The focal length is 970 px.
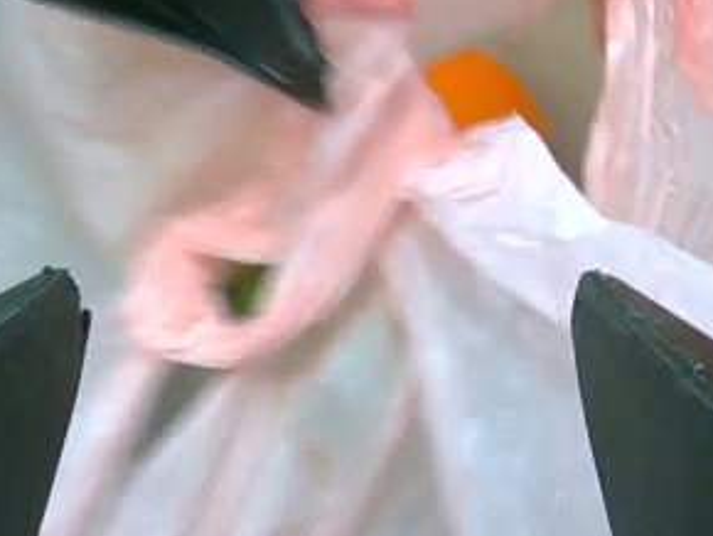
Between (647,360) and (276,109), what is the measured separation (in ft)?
0.38

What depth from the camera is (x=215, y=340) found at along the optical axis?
0.21 metres

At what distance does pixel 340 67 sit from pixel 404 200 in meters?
0.03

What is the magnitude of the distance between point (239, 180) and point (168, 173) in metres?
0.02

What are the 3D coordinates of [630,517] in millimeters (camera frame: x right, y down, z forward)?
(34, 31, 124)

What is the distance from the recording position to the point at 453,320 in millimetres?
206

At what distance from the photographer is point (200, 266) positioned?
219mm

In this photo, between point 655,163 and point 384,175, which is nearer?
point 384,175

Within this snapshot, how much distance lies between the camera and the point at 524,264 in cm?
18.7

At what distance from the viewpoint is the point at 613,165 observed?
0.22 m

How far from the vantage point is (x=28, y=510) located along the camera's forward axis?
0.13 metres

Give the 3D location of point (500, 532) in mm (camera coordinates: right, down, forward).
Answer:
(32, 58, 220)

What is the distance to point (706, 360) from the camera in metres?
0.11

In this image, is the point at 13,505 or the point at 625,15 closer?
the point at 13,505

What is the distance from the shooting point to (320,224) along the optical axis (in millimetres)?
194

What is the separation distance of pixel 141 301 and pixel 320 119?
0.06 m

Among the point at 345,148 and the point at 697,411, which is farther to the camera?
the point at 345,148

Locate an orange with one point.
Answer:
(485, 92)
